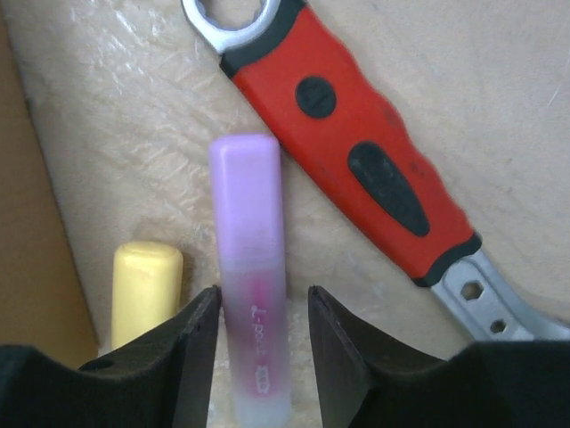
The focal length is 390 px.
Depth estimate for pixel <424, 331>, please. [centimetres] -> approx. 16 centimetres
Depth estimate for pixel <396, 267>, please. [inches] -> approx. 6 inches
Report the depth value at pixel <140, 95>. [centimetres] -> approx. 13 centimetres
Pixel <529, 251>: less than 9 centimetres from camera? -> no
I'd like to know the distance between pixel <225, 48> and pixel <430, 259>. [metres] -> approx. 0.10 metres
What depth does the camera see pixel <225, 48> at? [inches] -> approx. 5 inches
